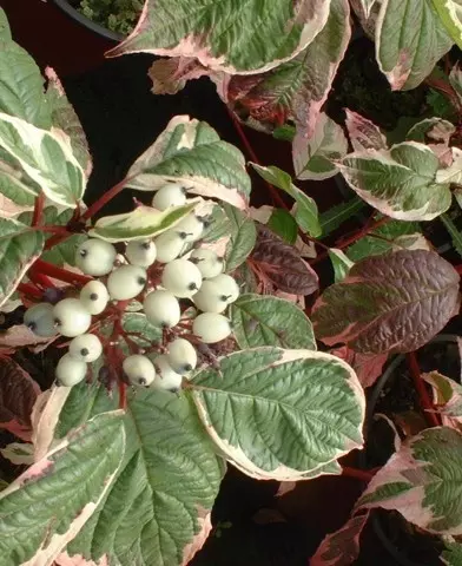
1. 1.9 cm of clearance, enough for the cluster of white berries seen at 156,303?
a. Yes
b. No
b. No
2. Out of the round white fruit seen at 96,257 and the pink-tinged leaf seen at 282,264, which one is the farther away?
a. the pink-tinged leaf
b. the round white fruit
a. the pink-tinged leaf
3. What would you say the width of the large green leaf with cream edge seen at 281,410 is?
a. 1.5 cm
b. 2.9 cm
c. 0.7 cm
b. 2.9 cm
